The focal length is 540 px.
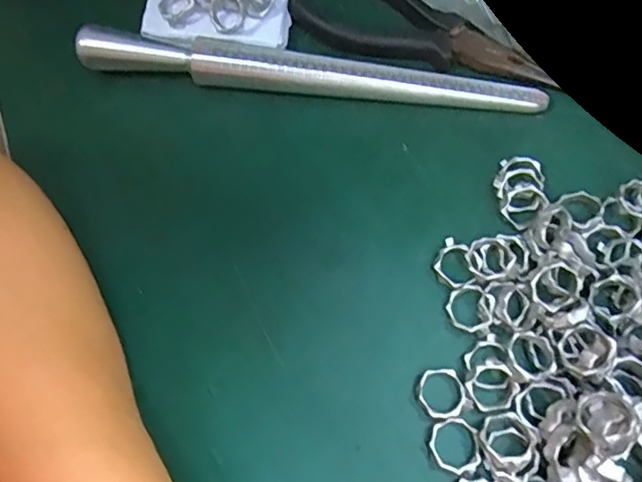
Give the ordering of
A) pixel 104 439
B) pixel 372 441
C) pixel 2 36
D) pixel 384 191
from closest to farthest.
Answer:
pixel 104 439
pixel 372 441
pixel 384 191
pixel 2 36

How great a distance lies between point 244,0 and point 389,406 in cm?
21.5

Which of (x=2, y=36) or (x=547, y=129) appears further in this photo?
(x=2, y=36)

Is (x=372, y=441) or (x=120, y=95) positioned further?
(x=120, y=95)

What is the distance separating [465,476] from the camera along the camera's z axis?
0.721 ft

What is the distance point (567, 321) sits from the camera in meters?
0.228

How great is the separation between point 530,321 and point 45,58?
392 millimetres

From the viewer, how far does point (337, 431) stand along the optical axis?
23.8cm

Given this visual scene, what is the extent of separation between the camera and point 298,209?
28.6 cm

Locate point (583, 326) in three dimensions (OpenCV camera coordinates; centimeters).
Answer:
(11.0, 3.6, 22.7)

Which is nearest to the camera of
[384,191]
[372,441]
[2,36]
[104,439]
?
[104,439]

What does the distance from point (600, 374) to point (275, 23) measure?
0.230 meters

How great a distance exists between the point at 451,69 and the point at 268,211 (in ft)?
0.399

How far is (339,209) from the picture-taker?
0.907 ft

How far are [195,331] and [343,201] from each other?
0.319 feet

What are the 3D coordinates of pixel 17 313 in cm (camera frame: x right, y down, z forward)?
(-10.7, 2.6, 19.1)

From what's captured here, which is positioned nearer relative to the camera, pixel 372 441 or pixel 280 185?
pixel 372 441

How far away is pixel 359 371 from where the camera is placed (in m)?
0.244

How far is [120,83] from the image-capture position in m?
0.290

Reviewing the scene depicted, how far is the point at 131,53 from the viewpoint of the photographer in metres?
0.287

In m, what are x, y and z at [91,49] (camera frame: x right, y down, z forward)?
(-0.119, -0.099, 0.280)

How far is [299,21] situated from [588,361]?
0.224m

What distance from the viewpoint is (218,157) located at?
0.971ft
